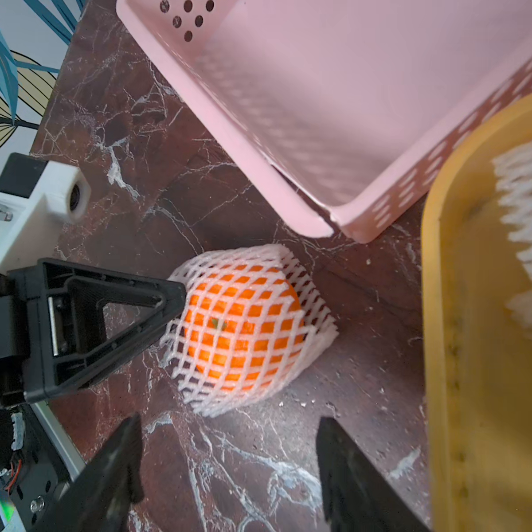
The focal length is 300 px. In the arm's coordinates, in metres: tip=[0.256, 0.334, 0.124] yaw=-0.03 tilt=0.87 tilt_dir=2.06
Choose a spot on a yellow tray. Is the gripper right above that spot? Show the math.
Yellow tray: at (510, 481)
Where the gripper would land: (317, 391)
Offset right in the image ≈ 0.086 m
Offset up in the image ≈ -0.030 m
Image right, in the arm's axes = (cos(yaw), sin(yaw)) = (cos(-0.03), sin(-0.03)) = (1.000, -0.030)
Image up, in the arm's axes = (-sin(yaw), cos(yaw)) = (0.030, 1.000)
Move = offset right × image right + offset up × image up = 0.086 × (1.000, -0.030) + (-0.030) × (0.030, 1.000) = (0.085, -0.033) m
New position = tip + move = (0.256, 0.334) + (0.085, -0.033) = (0.341, 0.301) m
Length of the move = √(0.085² + (-0.033)²) = 0.091 m
Lined up (within 0.02 m)? 0.091 ≥ 0.02, so no
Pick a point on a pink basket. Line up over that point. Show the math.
Pink basket: at (338, 95)
Where the gripper would land: (317, 391)
Offset right in the image ≈ 0.031 m
Offset up in the image ≈ 0.185 m
Image right, in the arm's axes = (cos(yaw), sin(yaw)) = (cos(-0.03), sin(-0.03)) = (1.000, -0.030)
Image up, in the arm's axes = (-sin(yaw), cos(yaw)) = (0.030, 1.000)
Move = offset right × image right + offset up × image up = 0.031 × (1.000, -0.030) + 0.185 × (0.030, 1.000) = (0.037, 0.184) m
New position = tip + move = (0.256, 0.334) + (0.037, 0.184) = (0.293, 0.518) m
Length of the move = √(0.037² + 0.184²) = 0.188 m
Lined up before the move (within 0.02 m)? 0.188 ≥ 0.02, so no
